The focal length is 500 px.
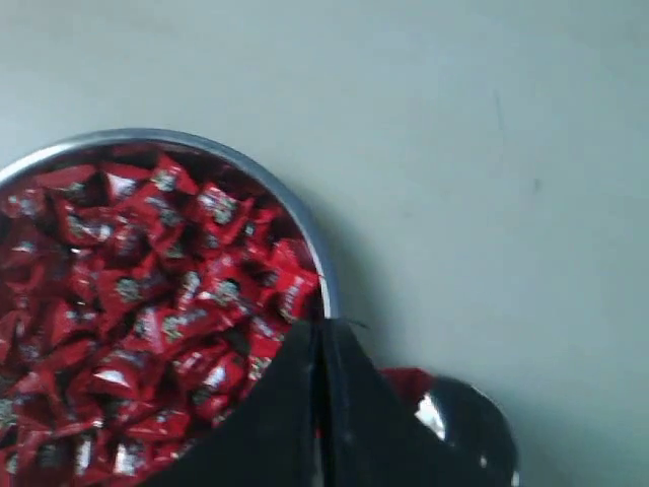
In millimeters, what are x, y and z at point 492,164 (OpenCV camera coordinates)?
(107, -36, 316)

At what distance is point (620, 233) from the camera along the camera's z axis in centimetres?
30.3

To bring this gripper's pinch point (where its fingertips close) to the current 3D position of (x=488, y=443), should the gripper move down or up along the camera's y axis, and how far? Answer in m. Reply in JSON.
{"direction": "down", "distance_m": 0.057}

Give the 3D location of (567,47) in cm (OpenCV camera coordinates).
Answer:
(16.5, -11.8, 34.1)

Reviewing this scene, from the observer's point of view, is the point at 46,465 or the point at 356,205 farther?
the point at 356,205

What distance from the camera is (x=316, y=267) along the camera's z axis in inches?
10.26

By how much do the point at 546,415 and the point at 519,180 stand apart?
137 mm

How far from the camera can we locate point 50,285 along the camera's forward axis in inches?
10.65

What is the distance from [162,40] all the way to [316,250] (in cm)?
19.3

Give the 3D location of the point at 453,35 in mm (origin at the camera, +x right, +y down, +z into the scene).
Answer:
(89, -128, 344)

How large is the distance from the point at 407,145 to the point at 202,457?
27.7 cm

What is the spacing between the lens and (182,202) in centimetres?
28.7

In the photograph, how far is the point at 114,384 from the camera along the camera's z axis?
0.838ft

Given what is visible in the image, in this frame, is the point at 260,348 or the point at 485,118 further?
the point at 485,118

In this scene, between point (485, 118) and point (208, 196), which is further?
point (485, 118)

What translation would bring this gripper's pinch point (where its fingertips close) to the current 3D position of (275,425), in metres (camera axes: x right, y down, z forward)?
(-0.006, -0.002, -0.047)

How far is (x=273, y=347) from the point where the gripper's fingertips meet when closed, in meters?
0.152

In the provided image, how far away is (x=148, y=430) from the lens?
24.8 centimetres

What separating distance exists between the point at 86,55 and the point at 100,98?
3.6 centimetres

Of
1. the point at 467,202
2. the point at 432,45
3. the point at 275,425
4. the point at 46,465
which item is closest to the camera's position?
the point at 275,425

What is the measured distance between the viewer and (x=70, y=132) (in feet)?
1.060

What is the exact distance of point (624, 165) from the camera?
1.036ft

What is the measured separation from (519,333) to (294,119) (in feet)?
0.619

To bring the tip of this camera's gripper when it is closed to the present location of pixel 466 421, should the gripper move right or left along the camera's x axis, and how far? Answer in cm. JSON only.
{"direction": "right", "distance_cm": 5.8}

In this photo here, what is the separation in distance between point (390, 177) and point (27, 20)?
272 millimetres

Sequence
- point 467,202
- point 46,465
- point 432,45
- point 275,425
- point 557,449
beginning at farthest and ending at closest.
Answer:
point 432,45, point 467,202, point 557,449, point 46,465, point 275,425

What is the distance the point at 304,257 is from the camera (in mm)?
270
